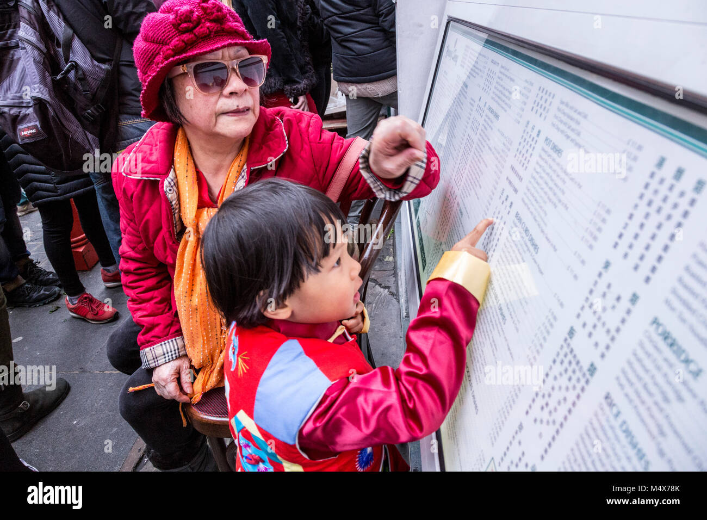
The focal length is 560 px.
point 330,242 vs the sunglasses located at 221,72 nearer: point 330,242
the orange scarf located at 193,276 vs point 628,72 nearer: point 628,72
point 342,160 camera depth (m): 1.16
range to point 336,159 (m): 1.17
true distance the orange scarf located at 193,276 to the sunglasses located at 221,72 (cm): 39
